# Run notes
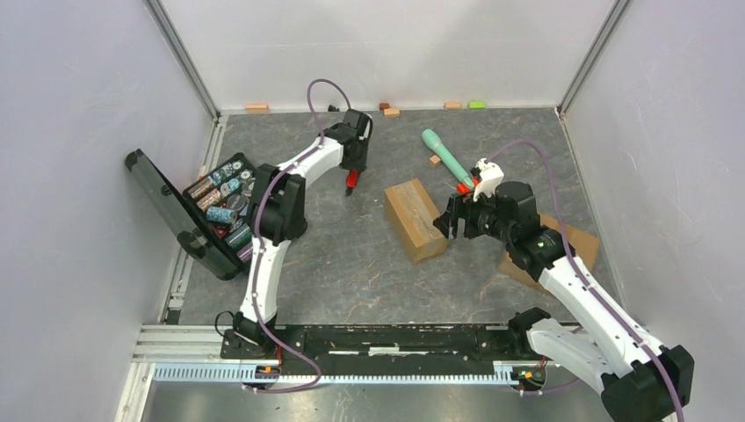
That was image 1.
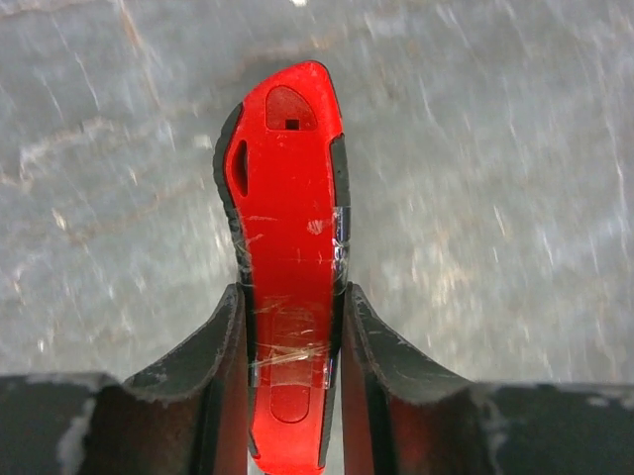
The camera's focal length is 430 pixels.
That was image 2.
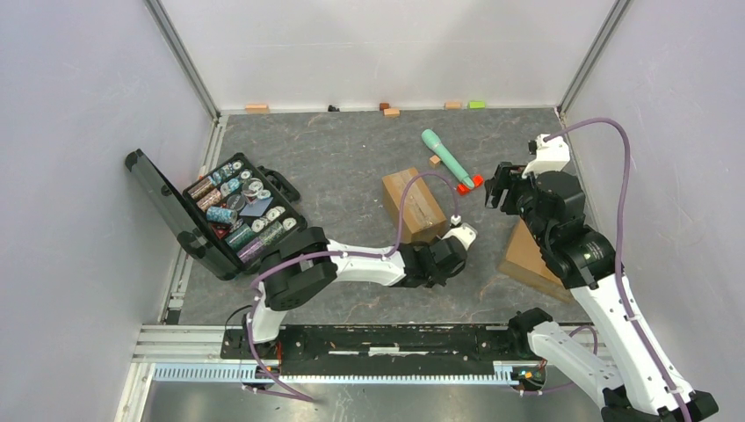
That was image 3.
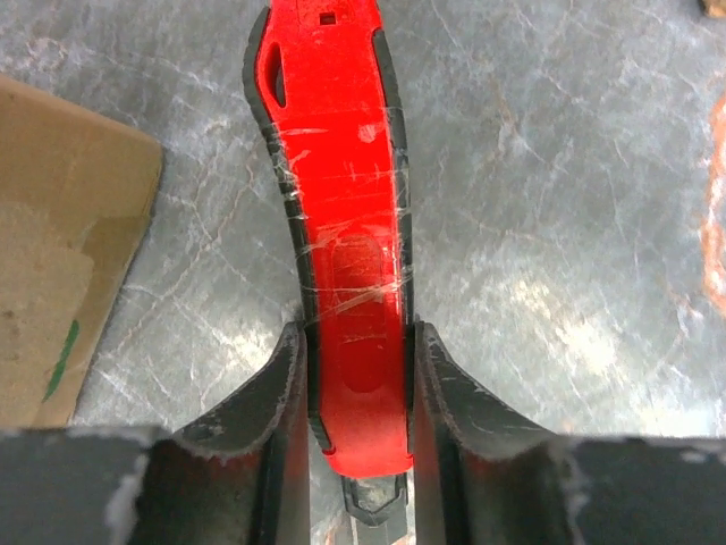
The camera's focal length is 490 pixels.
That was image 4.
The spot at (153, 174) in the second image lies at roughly 14.4 cm from the camera.
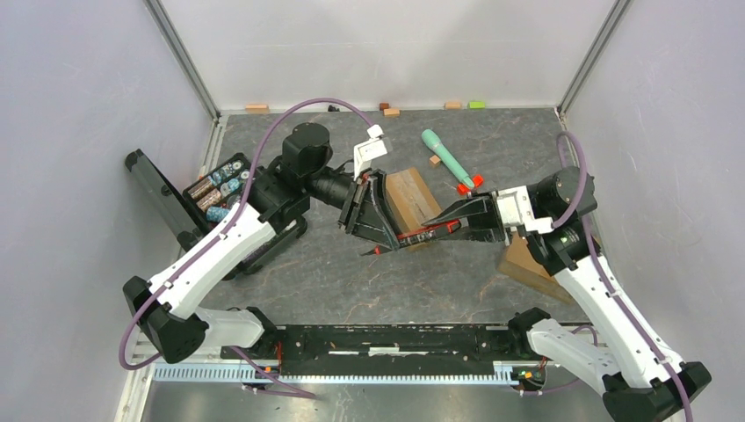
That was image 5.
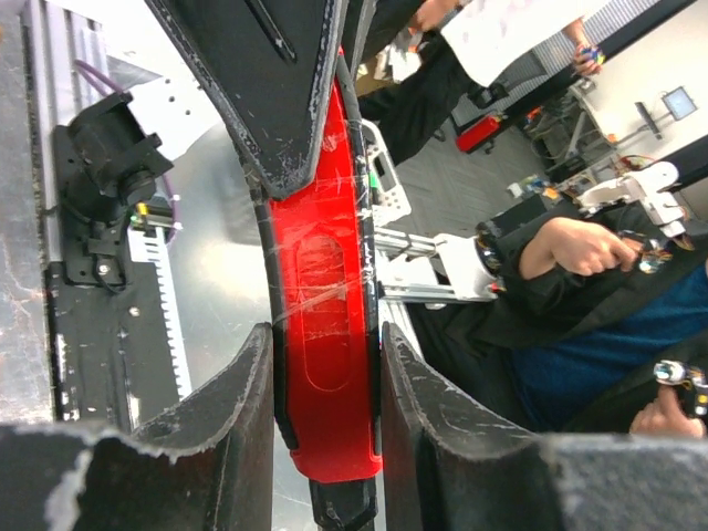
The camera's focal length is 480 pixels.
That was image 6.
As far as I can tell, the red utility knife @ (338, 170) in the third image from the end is 12.8 cm from the camera.
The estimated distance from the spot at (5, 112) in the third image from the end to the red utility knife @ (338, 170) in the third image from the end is 7.0 cm.
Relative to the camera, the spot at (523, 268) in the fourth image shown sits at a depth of 15.2 cm.
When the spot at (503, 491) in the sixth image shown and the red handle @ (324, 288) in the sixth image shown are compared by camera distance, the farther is the red handle @ (324, 288) in the sixth image shown.
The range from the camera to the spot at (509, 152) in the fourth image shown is 14.8 cm.
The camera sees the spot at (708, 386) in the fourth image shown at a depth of 15.6 cm.
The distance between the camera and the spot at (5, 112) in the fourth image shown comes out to 8.2 cm.
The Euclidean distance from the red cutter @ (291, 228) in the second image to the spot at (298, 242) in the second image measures 0.5 cm.
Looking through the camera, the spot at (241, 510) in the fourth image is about 5.3 cm away.
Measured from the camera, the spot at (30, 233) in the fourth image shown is 9.8 cm away.
